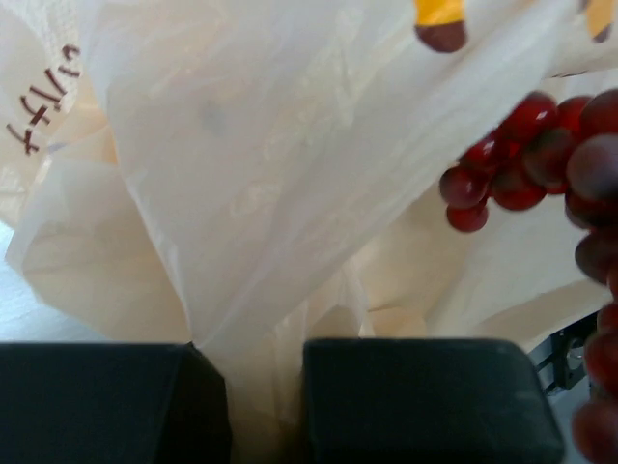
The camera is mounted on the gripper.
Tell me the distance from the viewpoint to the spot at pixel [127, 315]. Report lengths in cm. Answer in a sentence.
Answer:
Its depth is about 16.8 cm.
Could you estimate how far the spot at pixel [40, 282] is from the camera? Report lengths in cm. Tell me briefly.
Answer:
Estimated at 15.3 cm.
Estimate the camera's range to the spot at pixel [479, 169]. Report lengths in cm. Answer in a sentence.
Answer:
It's roughly 15.0 cm from the lens.
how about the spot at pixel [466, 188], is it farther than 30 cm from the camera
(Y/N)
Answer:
N
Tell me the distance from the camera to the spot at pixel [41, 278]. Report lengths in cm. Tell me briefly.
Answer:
Around 15.4 cm.
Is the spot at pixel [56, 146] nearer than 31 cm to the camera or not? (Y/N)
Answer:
Y
